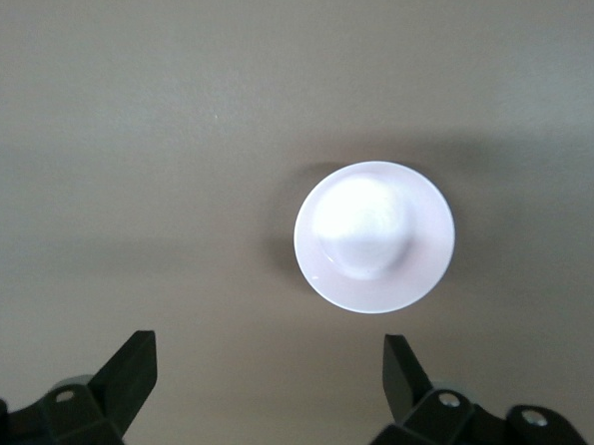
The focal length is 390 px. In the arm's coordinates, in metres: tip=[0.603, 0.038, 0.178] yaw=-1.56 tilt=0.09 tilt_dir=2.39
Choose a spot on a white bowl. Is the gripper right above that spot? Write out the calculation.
White bowl: pixel (374, 235)
Going straight down, the gripper lands at: (295, 250)
Offset right in the image ≈ 0.067 m
Offset up in the image ≈ 0.013 m
Image right, in the arm's axes = (cos(yaw), sin(yaw)) = (cos(-1.56), sin(-1.56)) = (0.011, -1.000)
Image up, in the arm's axes = (-sin(yaw), cos(yaw)) = (1.000, 0.011)
Move = offset right * image right + offset up * image up = 0.067 * (0.011, -1.000) + 0.013 * (1.000, 0.011) = (0.014, -0.067) m
New position = tip + move = (0.603, 0.038) + (0.014, -0.067) = (0.617, -0.029) m
Length of the move = sqrt(0.014^2 + (-0.067)^2) = 0.068 m
Lined up (within 0.02 m)? 0.068 >= 0.02, so no
